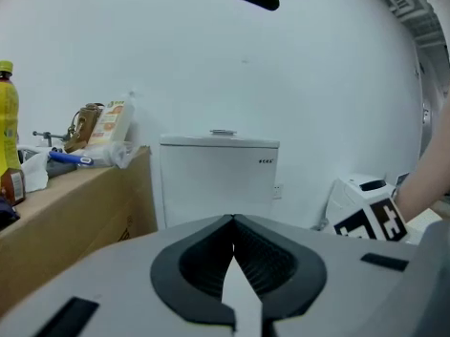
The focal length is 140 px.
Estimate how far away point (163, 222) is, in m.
0.61
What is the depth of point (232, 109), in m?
0.60
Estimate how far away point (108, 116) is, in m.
0.38
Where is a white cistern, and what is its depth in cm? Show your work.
Pixel: (215, 177)
Opposite edges: (160, 182), (277, 171)
Span in the image = √((277 − 160)² + (182 − 171)²) = 118 px
True span ≈ 35.2 cm
Depth = focal length × true span / span in the image = 140 × 35.2 / 118 = 41.8 cm
